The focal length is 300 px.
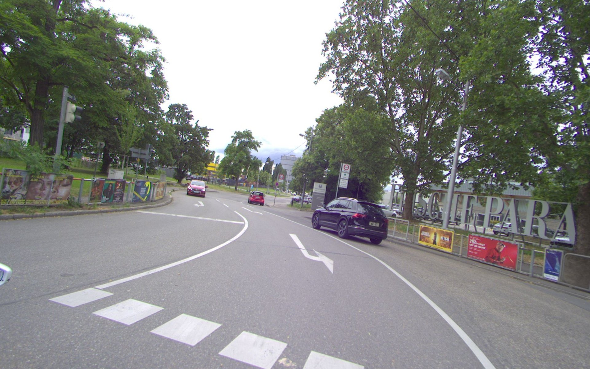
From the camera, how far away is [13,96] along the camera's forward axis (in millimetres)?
14555

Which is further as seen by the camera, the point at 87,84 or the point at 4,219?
the point at 87,84

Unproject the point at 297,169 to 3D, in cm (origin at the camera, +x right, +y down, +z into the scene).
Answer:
(17, -260, 3599)

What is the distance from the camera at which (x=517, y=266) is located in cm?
1032

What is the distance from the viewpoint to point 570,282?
8929 mm

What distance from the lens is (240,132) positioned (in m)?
64.0

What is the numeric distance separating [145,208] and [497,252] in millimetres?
13870

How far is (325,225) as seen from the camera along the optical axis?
13.6 meters

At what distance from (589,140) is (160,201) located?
59.1 ft

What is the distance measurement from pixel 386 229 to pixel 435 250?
11.5 feet

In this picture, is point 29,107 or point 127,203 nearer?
point 127,203

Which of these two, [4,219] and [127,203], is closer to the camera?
[4,219]

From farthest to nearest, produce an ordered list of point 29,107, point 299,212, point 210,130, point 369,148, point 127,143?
1. point 210,130
2. point 299,212
3. point 127,143
4. point 369,148
5. point 29,107

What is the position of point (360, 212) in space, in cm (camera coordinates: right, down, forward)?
(244, 73, 1153)

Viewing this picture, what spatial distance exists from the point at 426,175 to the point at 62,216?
24692 mm

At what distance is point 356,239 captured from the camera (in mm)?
13687

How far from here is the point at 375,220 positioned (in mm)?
11679

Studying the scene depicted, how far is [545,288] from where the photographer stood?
29.5 feet

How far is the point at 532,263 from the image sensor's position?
475 inches

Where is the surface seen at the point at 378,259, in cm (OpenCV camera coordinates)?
(237, 184, 870)

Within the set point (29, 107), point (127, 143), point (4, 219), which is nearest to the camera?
point (4, 219)

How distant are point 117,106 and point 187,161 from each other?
31.4 m

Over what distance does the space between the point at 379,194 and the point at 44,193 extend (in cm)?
3848
